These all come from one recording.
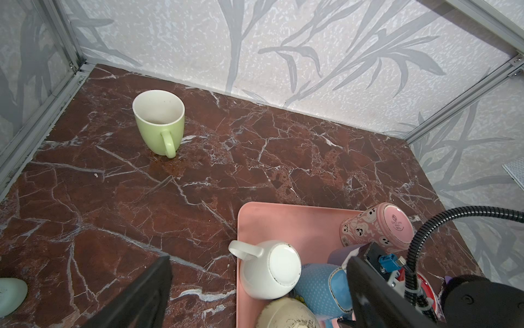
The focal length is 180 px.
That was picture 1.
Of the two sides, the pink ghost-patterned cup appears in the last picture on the right.
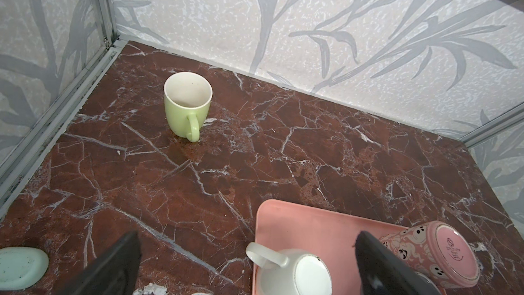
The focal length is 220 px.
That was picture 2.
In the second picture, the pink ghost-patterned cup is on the right.
